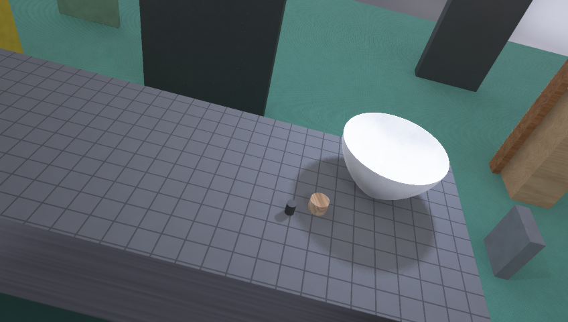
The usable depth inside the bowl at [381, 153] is 13.4 cm.
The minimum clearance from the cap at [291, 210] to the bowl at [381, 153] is 14.6 cm.
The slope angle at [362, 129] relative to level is 67 deg.
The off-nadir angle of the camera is 49 deg.
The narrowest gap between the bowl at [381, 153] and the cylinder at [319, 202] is 7.7 cm.
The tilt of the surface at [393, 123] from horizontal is 78 deg.
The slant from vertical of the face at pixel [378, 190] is 27 deg.
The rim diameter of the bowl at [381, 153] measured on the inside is 24.9 cm.
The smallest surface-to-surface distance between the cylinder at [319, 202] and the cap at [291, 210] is 3.6 cm.
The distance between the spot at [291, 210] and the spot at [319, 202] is 6.7 cm.
